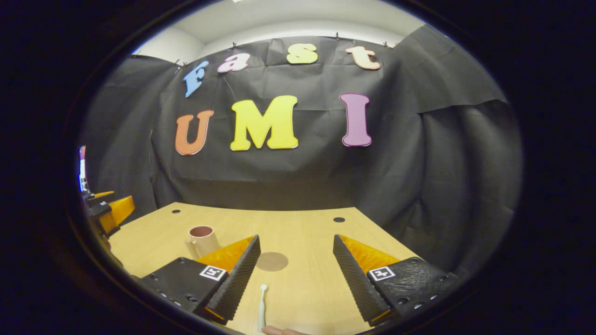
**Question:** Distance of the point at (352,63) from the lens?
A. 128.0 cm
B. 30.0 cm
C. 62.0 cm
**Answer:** C.

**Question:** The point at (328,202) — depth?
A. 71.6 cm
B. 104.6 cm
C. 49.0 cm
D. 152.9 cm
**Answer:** A.

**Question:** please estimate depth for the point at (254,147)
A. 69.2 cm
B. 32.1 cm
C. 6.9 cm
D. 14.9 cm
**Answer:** A.

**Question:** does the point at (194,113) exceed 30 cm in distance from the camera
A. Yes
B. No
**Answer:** A.

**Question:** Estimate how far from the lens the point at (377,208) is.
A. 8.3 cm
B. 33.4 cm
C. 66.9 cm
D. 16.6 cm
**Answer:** C.

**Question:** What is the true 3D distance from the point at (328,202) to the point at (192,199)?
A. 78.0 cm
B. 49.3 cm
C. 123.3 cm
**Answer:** A.

